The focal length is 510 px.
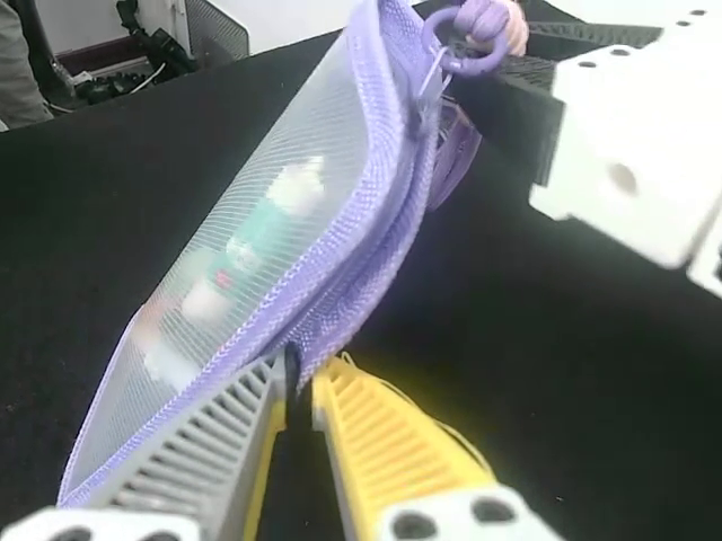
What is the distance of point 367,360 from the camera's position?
292 mm

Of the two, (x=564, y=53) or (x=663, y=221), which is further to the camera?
(x=564, y=53)

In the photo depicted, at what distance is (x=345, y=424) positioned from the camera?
99 millimetres

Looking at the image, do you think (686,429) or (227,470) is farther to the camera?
(686,429)

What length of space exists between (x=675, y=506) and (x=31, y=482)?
316mm

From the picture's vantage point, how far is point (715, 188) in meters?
0.103

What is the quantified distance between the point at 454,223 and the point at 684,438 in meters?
0.183

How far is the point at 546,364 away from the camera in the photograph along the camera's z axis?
0.983ft

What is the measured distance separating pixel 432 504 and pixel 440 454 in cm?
1.4

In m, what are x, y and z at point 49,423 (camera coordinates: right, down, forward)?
(-0.151, 0.081, 0.260)

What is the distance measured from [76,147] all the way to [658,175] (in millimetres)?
384

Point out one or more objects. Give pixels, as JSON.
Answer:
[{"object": "stationery", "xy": [265, 227]}]

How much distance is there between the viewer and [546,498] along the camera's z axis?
0.255 meters

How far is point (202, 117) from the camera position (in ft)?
1.341

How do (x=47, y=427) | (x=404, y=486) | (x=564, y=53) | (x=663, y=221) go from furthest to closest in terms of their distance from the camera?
(x=47, y=427) → (x=564, y=53) → (x=663, y=221) → (x=404, y=486)

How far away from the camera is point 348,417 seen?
10.1 cm

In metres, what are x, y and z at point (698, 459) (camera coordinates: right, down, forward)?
(0.187, 0.104, 0.273)

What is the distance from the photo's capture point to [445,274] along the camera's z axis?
33.2 centimetres
